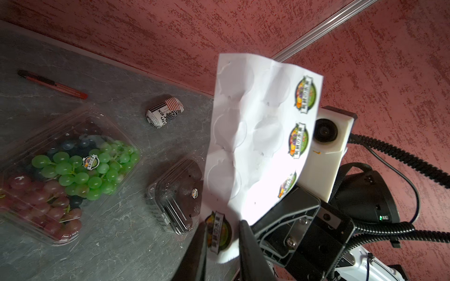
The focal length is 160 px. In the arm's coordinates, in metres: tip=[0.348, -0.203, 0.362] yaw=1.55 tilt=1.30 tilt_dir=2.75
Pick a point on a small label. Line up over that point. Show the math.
Small label: at (91, 162)
Where the gripper would land: (61, 252)
Offset right in the image ≈ -0.035 m (as if seen from straight overhead; perspective puts the point's pixel right of the landing spot)
Offset up in the image ≈ 0.114 m
Image right, in the arm's axes = (cos(yaw), sin(yaw)) = (cos(1.55), sin(1.55)) = (0.021, 1.000)
Image up, in the arm's axes = (-sin(yaw), cos(yaw)) = (-1.000, 0.021)
Move = offset right · image right + offset up · image up = -0.035 · (0.021, 1.000) + 0.114 · (-1.000, 0.021) = (-0.115, -0.033) m
Goal = tip + move = (0.348, -0.203) + (-0.115, -0.033) = (0.233, -0.236) m
Distance to move = √((-0.115)² + (-0.033)²) = 0.120 m
Lined up already (within 0.02 m)? 0.120 ≥ 0.02, so no
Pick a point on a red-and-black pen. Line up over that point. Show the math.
Red-and-black pen: at (55, 86)
Where the gripper would land: (61, 252)
Offset right in the image ≈ -0.141 m
Offset up in the image ≈ 0.265 m
Image right, in the arm's axes = (cos(yaw), sin(yaw)) = (cos(1.55), sin(1.55)) = (0.021, 1.000)
Image up, in the arm's axes = (-sin(yaw), cos(yaw)) = (-1.000, 0.021)
Move = offset right · image right + offset up · image up = -0.141 · (0.021, 1.000) + 0.265 · (-1.000, 0.021) = (-0.268, -0.135) m
Goal = tip + move = (0.348, -0.203) + (-0.268, -0.135) = (0.080, -0.338) m
Distance to move = √((-0.268)² + (-0.135)²) = 0.300 m
Lined up already (within 0.02 m)? 0.300 ≥ 0.02, so no
